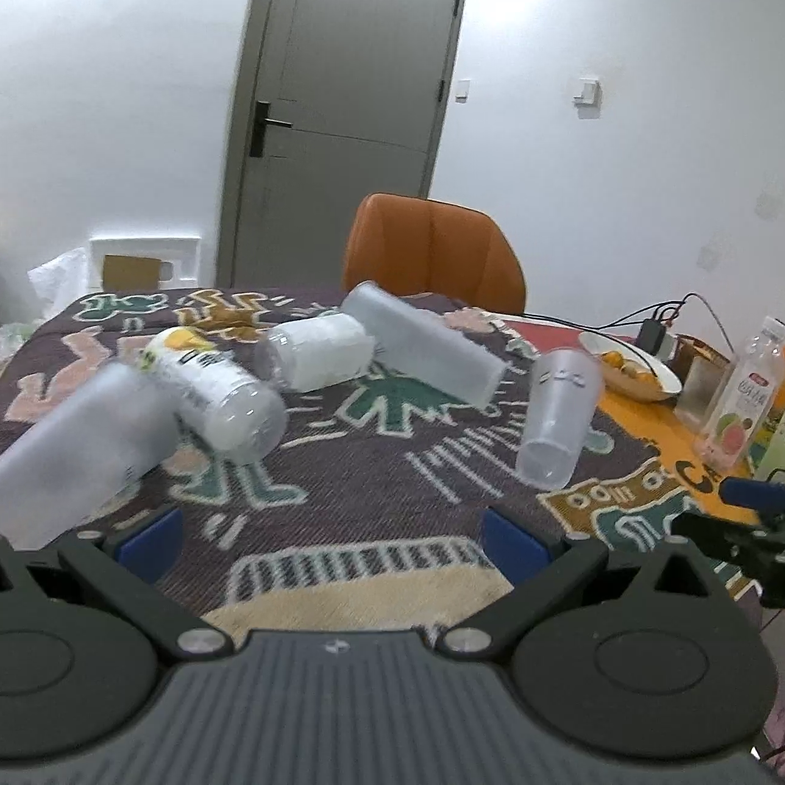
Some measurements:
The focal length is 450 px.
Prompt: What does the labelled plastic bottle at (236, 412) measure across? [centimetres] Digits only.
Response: 5.9

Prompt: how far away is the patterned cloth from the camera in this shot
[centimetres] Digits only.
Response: 29.9

